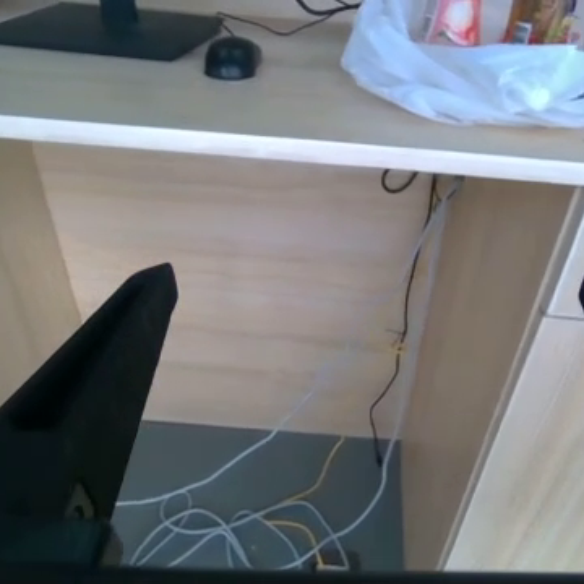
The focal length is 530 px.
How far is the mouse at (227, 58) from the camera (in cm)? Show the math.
Real size ≈ 5.4 cm
Endpoints: (205, 58), (260, 58)
Apparent size = 260 - 205 = 55 px
Distance = focal length * real size / apparent size = 530 * 5.4 / 55 = 52.0 cm
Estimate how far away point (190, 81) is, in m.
0.49
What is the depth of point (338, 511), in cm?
115.4
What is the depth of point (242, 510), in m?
1.15
